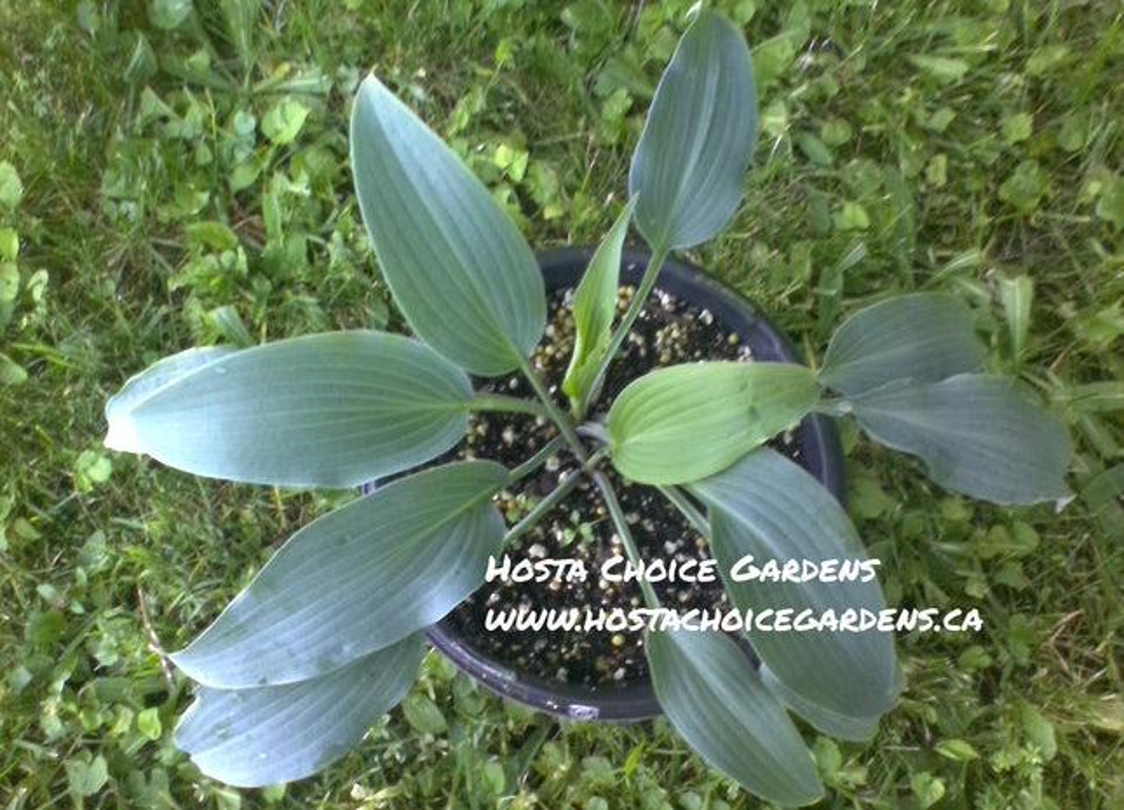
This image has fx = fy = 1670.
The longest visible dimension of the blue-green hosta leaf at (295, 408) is 126 millimeters.
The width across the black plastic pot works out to 194 millimeters.
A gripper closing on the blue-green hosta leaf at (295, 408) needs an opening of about 51 millimeters.
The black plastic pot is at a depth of 707 millimeters.
